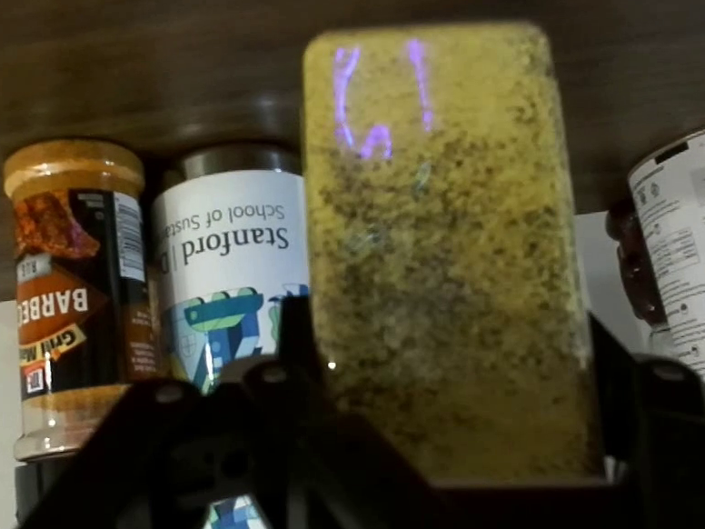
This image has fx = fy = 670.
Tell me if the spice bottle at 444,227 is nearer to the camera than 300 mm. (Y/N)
Y
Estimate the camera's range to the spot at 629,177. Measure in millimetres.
Around 406 mm
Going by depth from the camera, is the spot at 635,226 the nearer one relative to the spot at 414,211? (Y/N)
N
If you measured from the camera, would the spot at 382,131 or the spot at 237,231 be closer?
The spot at 382,131
